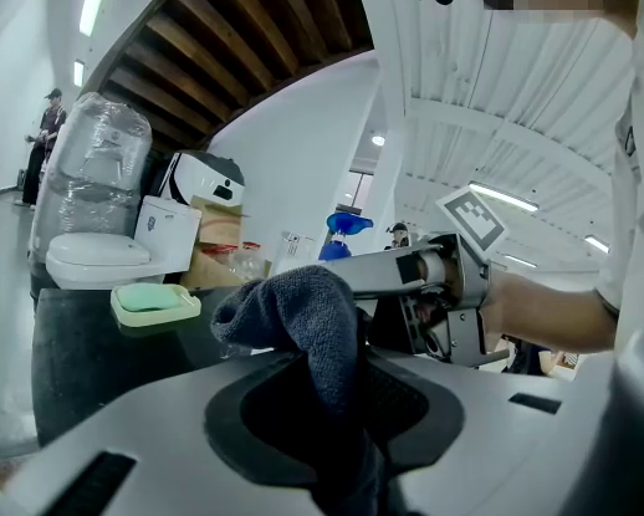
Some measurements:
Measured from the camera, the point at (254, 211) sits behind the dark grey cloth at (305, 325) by 1.34 meters.
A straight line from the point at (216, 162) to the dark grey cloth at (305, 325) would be 1.41 meters long.
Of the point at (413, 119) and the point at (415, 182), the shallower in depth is the point at (413, 119).
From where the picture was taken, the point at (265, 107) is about 1.52 meters away.
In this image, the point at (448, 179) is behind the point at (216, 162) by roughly 1.74 meters.
